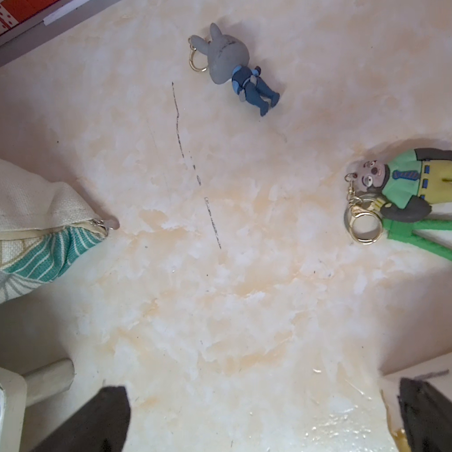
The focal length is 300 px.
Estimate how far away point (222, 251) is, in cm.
24.5
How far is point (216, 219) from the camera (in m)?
0.249
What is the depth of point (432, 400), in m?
0.080
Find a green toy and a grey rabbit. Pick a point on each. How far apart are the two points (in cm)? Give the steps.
Green toy: at (384, 200), depth ≈ 20.4 cm
Grey rabbit: at (225, 51), depth ≈ 22.3 cm
Gap in the image plane ≈ 15.4 cm
Depth gap = 22.3 − 20.4 = 1.9 cm
Distance = √(gap in the image plane² + depth gap²) = √(15.4² + 1.9²) = 15.5 cm
